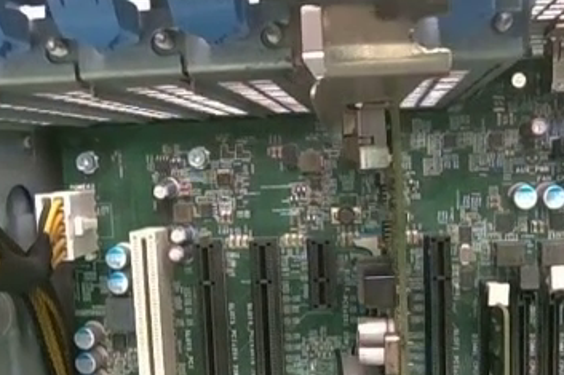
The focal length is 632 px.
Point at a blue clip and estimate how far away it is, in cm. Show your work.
Pixel: (205, 3)
Edge pixels: (171, 14), (245, 5)
Size in pixels = sqrt((245 - 171)**2 + (14 - 5)**2) = 75 px
Real size ~ 1.2 cm
Distance from the camera = focal length * real size / size in pixels = 632 * 1.2 / 75 = 10.1 cm
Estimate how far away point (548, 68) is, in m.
0.206
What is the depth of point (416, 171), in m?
0.221
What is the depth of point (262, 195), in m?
0.226
